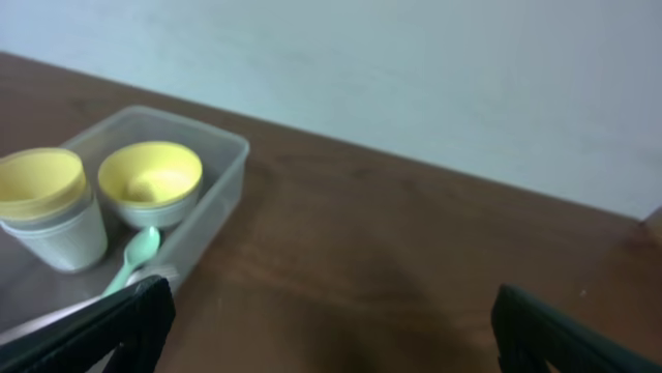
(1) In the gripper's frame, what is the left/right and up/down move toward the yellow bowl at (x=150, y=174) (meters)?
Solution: Move the gripper 0.242 m to the left and 0.103 m down.
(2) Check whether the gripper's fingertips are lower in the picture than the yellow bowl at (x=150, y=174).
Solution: Yes.
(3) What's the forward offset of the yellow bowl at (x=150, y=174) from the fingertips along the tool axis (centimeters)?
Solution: Approx. 34.2 cm.
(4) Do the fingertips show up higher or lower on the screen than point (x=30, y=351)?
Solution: The fingertips are higher in the picture.
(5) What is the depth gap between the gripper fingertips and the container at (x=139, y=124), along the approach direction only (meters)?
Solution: Around 0.365 m to go.
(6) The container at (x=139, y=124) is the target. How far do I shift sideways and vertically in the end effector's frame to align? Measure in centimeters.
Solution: Aligning the claw with the container at (x=139, y=124) in the gripper's frame takes 25.5 cm to the left and 4.0 cm down.
